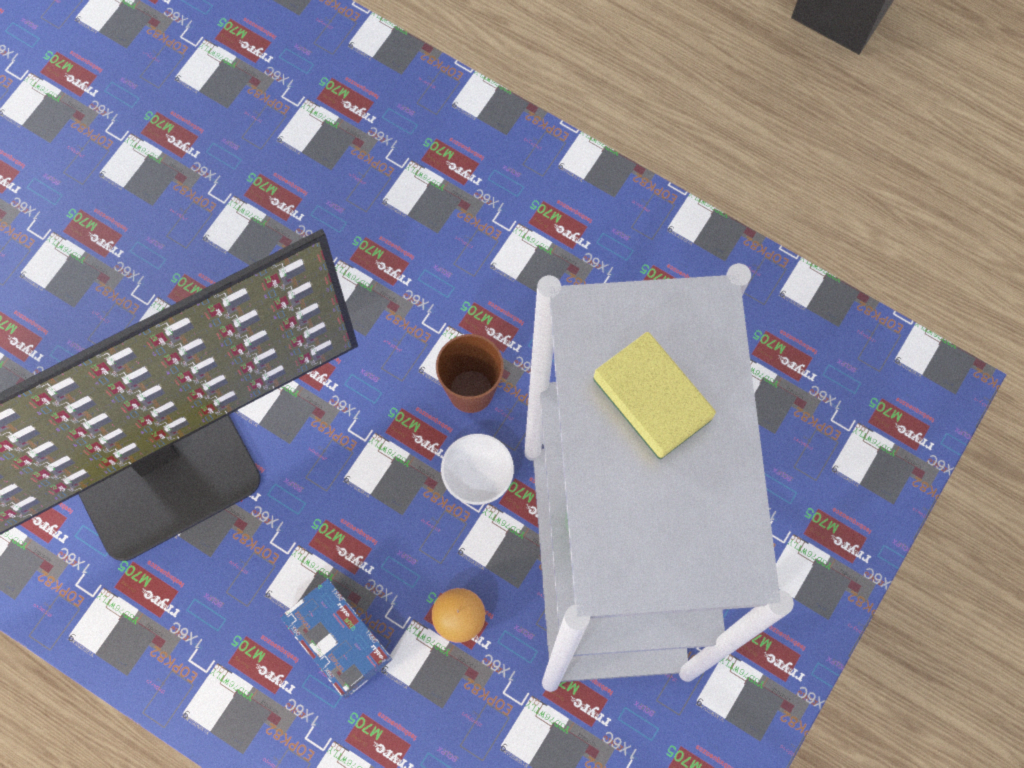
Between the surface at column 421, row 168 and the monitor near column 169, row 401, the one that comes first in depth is the monitor near column 169, row 401.
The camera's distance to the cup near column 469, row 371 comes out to 1.92 m.
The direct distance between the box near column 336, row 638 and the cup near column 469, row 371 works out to 0.40 m.
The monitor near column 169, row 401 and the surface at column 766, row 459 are 0.78 m apart.
